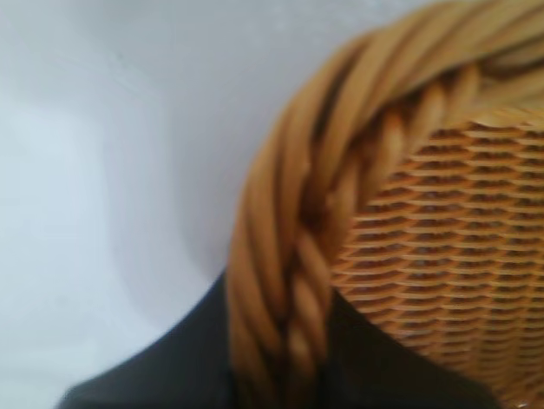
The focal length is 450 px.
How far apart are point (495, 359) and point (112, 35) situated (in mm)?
202

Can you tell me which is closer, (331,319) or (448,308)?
(331,319)

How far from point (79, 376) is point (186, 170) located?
0.302 ft

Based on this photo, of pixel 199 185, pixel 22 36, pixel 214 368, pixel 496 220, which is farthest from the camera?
pixel 496 220

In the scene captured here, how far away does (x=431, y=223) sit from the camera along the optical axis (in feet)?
0.57

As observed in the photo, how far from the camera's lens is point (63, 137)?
0.14 metres

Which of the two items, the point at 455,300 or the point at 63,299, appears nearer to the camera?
the point at 63,299

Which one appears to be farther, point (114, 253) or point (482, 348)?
point (482, 348)

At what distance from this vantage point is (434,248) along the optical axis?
7.02 inches

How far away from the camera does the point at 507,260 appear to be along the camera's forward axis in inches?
7.31

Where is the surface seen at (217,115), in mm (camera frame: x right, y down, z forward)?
(-18, -29, 148)

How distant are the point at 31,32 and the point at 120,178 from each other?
0.05 metres

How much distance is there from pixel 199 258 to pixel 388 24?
4.13 inches

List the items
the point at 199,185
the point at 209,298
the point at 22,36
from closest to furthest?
the point at 209,298, the point at 22,36, the point at 199,185

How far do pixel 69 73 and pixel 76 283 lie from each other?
0.237 feet

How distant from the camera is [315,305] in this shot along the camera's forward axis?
90 millimetres

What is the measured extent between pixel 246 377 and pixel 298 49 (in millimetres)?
104

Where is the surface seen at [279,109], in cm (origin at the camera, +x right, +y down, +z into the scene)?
(0.3, -3.2, 15.2)

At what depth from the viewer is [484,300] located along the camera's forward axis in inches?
7.51

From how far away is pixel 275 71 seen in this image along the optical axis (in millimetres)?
147

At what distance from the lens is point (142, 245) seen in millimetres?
160

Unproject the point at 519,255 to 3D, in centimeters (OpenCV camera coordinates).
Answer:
(10.2, 2.1, 18.5)

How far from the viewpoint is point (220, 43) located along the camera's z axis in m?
0.14
